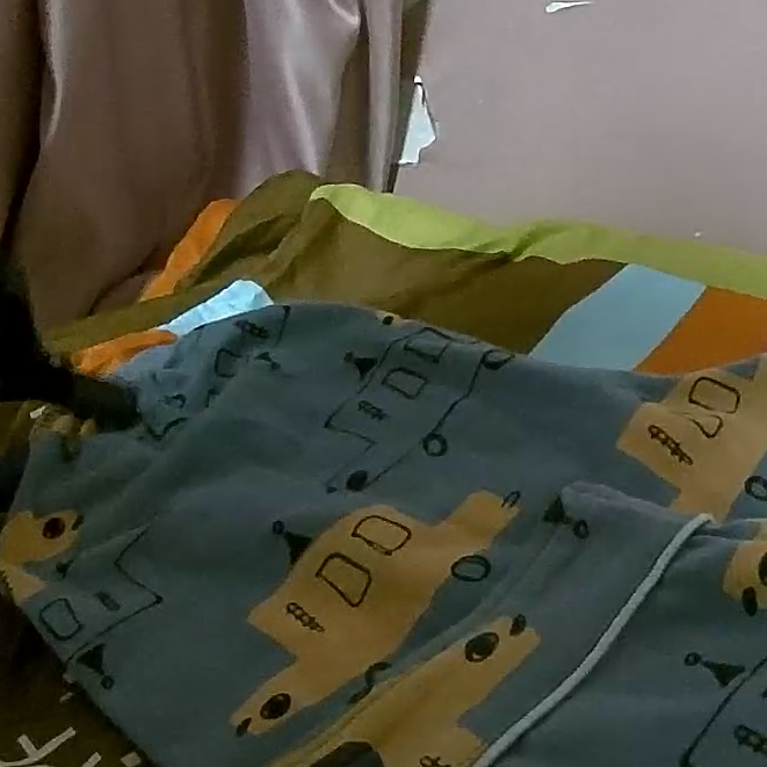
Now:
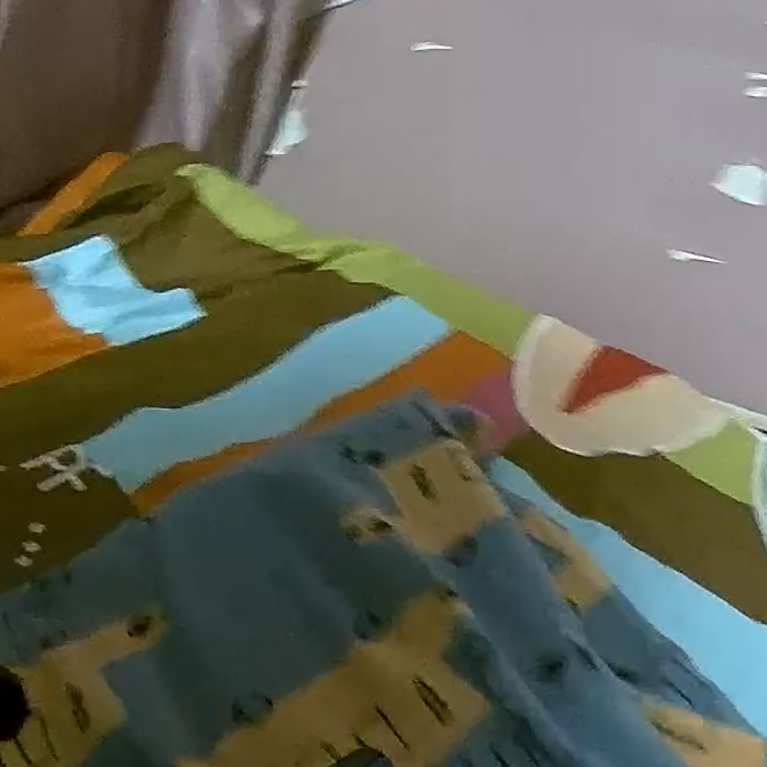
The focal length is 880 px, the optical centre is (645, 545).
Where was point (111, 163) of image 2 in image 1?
[221, 211]
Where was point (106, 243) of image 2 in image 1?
[249, 286]
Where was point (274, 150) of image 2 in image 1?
[405, 157]
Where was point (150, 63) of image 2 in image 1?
[231, 103]
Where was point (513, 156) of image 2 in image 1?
[694, 100]
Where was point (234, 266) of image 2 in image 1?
[417, 278]
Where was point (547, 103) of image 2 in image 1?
[719, 37]
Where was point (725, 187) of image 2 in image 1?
out of view
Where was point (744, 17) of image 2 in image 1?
out of view
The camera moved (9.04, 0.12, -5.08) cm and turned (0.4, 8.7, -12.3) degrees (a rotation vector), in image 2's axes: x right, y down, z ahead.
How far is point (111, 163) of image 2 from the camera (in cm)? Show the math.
Match in image 1: (221, 211)
Lens distortion: too large to triangulate
Depth by eye ≈ 49.1 cm
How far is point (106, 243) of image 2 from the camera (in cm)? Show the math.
Match in image 1: (249, 286)
Lens distortion: too large to triangulate
Depth by eye ≈ 43.6 cm
